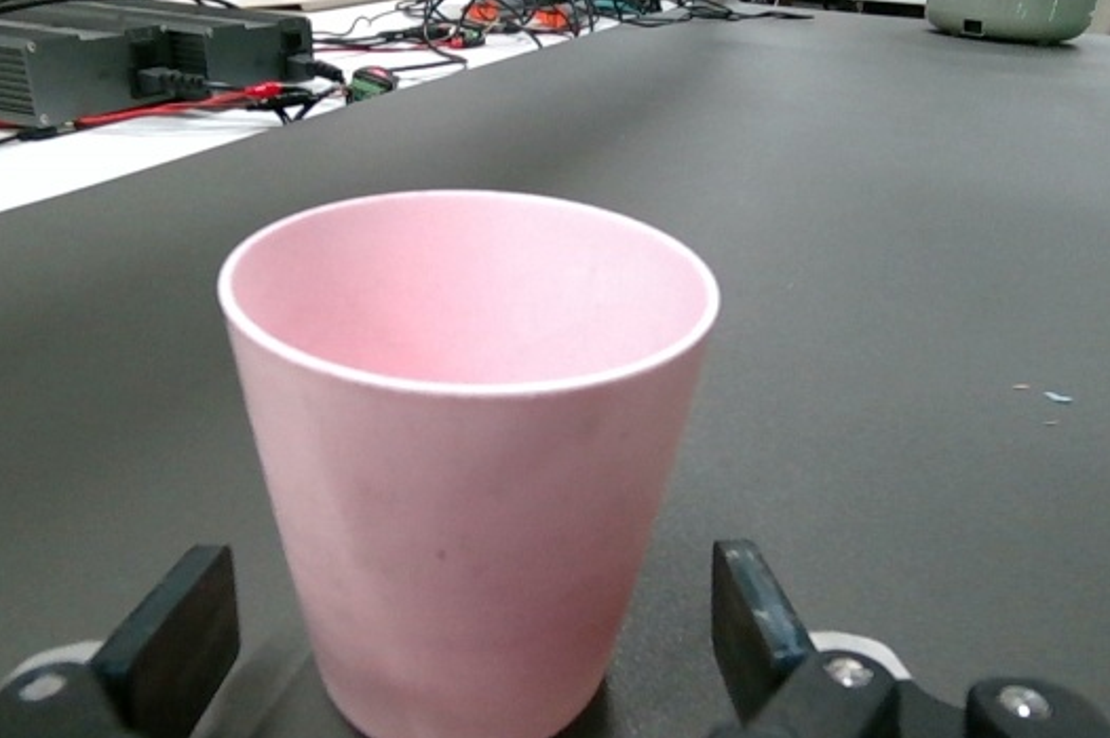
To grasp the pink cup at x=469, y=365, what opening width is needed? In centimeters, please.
6.2 centimeters.
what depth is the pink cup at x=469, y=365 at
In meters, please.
0.166 meters.
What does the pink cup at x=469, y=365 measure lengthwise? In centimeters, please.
9.9 centimeters.
